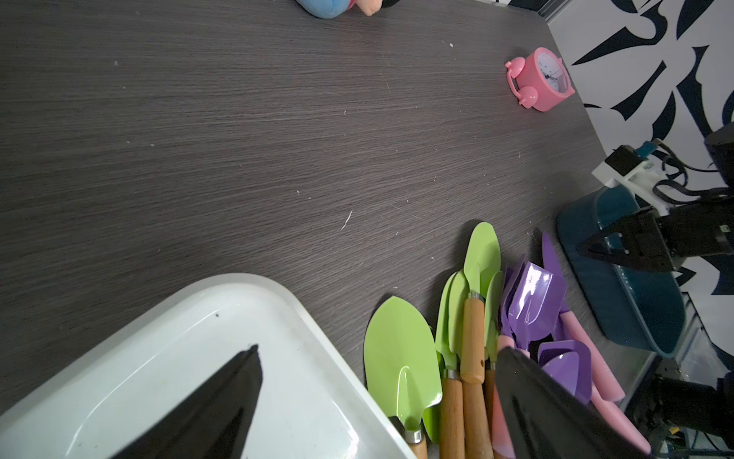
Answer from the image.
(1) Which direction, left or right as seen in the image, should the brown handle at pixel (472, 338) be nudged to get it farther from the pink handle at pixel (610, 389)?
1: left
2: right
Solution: 1
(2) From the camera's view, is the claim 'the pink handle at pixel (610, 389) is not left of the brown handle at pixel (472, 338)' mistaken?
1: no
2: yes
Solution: 1
